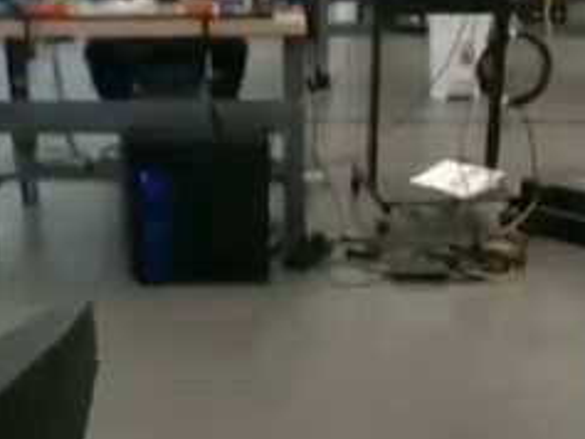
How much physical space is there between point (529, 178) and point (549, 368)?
114.3cm

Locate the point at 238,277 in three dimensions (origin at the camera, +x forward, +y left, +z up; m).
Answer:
(2.728, 0.185, -0.195)

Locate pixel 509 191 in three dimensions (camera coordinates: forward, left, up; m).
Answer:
(3.267, -0.879, 0.116)

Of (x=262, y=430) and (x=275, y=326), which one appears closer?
(x=262, y=430)

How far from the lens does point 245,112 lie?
2.72m

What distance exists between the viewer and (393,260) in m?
2.83

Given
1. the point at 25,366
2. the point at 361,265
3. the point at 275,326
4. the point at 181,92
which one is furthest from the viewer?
the point at 181,92

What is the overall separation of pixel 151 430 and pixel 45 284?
35.69 inches

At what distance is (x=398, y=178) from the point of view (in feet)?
11.45

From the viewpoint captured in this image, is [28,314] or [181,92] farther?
[181,92]

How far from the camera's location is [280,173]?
290.3 cm

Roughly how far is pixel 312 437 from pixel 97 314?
892 millimetres

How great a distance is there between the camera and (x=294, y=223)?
2.84 metres

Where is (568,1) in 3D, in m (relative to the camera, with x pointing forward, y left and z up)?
(5.640, -1.945, 1.540)

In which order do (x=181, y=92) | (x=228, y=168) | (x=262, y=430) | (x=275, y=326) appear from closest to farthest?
(x=262, y=430), (x=275, y=326), (x=228, y=168), (x=181, y=92)

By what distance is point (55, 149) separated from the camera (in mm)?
3122

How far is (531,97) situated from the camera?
471.3 centimetres

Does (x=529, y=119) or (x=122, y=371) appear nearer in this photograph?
(x=122, y=371)

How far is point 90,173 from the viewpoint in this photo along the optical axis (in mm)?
2942

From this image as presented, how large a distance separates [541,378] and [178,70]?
1901mm

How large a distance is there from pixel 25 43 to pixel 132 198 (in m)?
0.72

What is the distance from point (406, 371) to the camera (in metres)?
2.18

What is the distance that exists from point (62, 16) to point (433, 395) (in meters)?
1.68
